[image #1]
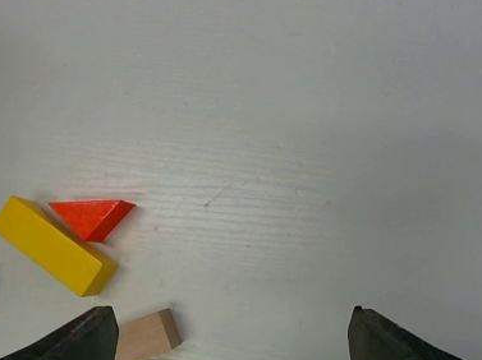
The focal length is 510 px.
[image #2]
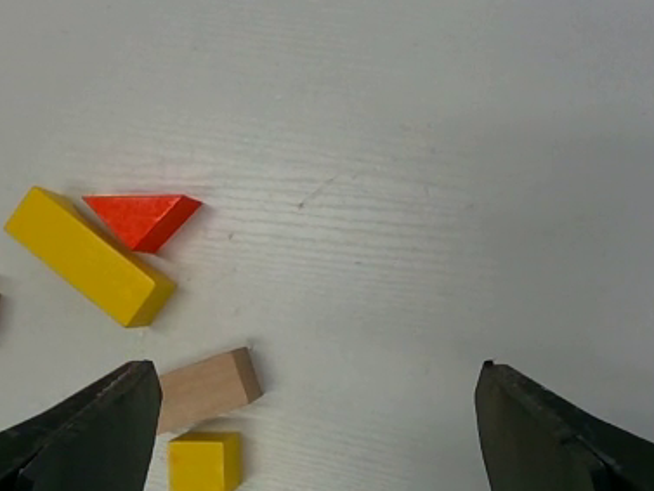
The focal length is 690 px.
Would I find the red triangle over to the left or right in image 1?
left
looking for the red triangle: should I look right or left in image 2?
left
